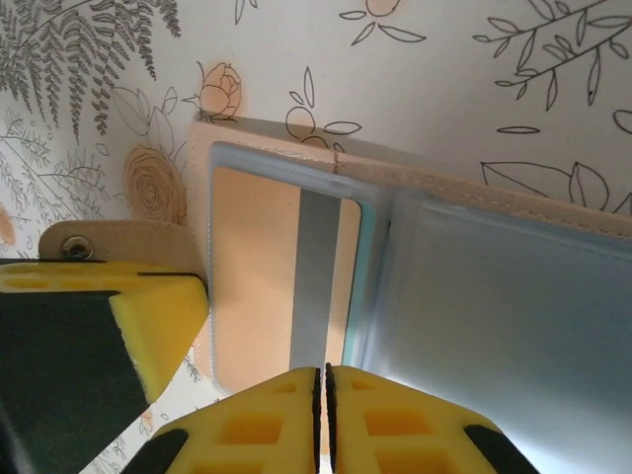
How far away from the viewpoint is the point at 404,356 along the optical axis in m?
0.10

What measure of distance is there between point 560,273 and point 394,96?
0.175ft

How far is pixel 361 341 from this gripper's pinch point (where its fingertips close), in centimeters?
2.0

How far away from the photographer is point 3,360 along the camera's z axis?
3.53 inches

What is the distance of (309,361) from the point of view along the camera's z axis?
0.397ft

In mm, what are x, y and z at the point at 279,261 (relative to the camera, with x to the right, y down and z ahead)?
(-12, 7, 118)

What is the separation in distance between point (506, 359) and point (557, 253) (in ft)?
0.09

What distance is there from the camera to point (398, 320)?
0.328 feet

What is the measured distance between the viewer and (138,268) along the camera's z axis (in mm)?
137

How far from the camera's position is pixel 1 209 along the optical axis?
0.25 m

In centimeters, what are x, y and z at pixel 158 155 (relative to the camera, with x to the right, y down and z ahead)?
(-6.1, -3.1, 14.6)

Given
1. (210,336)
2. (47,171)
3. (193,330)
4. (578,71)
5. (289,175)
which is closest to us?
(578,71)

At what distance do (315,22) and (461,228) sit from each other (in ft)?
0.21

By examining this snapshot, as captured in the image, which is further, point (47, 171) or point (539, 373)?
point (47, 171)

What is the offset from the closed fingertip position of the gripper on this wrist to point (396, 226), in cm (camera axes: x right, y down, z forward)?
(1.8, -3.8, 0.4)

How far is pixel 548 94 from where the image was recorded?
0.246 feet

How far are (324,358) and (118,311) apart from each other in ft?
0.20

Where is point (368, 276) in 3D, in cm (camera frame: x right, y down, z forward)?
(1.3, 1.1, 10.2)

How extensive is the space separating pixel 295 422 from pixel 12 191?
25.6cm

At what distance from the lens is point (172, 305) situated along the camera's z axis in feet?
0.40

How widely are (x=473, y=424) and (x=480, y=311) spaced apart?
0.101 feet

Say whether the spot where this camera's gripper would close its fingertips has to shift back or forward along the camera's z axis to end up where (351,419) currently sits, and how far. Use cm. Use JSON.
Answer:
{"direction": "back", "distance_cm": 2.7}

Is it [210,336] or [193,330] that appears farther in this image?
[210,336]

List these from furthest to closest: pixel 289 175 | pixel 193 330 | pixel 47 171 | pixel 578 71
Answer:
pixel 47 171 → pixel 193 330 → pixel 289 175 → pixel 578 71

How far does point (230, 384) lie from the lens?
6.06 inches

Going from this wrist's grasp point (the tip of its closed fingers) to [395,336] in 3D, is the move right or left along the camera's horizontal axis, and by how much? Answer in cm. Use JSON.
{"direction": "right", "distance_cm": 1.9}
